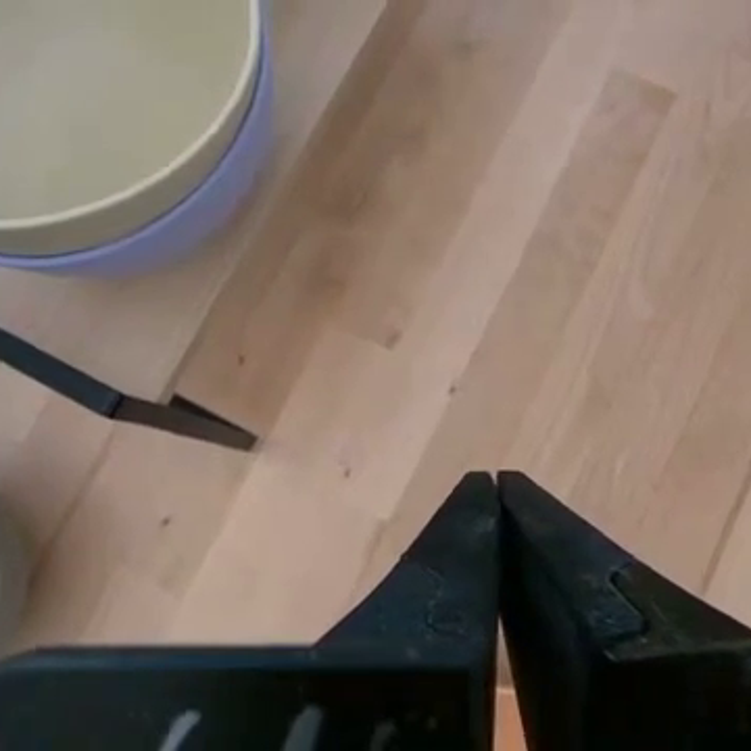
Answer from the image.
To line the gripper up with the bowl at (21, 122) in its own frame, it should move 169 millimetres left and 62 millimetres up.
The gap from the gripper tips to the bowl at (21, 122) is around 249 millimetres.
